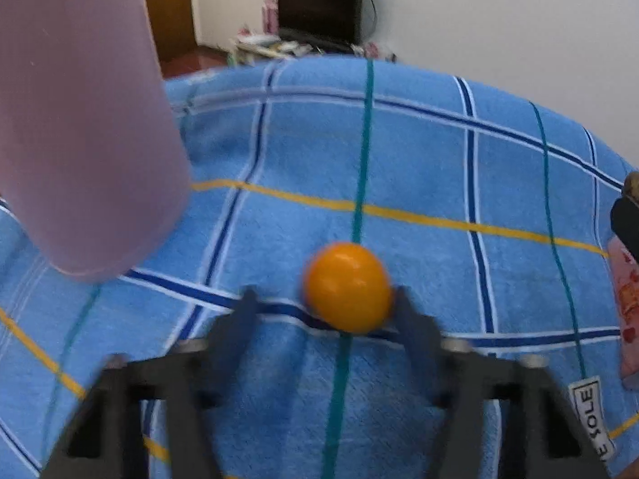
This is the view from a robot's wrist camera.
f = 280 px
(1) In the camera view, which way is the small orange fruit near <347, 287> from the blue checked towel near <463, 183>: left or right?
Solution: left
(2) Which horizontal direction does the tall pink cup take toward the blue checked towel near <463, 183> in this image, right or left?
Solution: right
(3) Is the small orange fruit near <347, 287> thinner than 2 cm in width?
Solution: No
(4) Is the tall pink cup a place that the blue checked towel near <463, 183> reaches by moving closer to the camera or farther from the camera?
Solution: closer
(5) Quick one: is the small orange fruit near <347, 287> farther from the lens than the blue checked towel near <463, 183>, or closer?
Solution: closer
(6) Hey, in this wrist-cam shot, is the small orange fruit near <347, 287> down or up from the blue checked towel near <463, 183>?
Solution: down
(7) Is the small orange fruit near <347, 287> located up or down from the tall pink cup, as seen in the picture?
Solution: down
